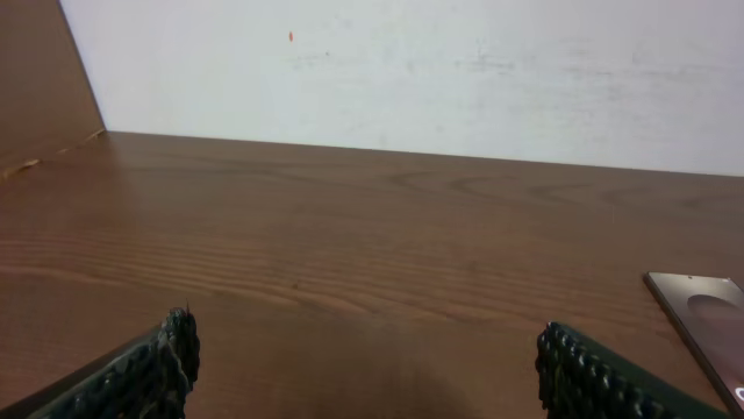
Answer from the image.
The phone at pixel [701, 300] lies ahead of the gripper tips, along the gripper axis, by 0.192 m.
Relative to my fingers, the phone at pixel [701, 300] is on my right.
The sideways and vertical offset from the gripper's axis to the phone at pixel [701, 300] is 0.290 m to the right and 0.145 m down.
